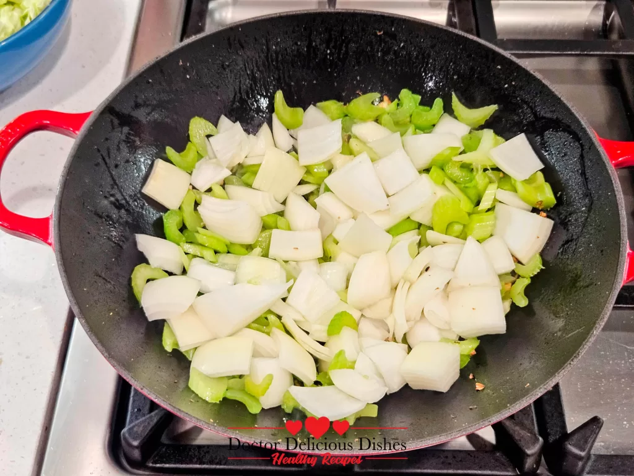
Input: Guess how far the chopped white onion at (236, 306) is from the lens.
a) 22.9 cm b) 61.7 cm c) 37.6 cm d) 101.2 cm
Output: c) 37.6 cm
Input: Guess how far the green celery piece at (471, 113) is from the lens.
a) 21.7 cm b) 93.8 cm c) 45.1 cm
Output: c) 45.1 cm
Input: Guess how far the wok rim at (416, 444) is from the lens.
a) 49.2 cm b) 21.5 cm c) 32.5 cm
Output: c) 32.5 cm
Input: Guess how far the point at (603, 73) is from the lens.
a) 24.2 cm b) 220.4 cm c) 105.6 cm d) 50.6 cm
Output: d) 50.6 cm
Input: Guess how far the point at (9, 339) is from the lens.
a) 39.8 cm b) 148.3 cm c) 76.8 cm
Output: a) 39.8 cm
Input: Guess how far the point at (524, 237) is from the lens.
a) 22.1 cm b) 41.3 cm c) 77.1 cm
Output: b) 41.3 cm
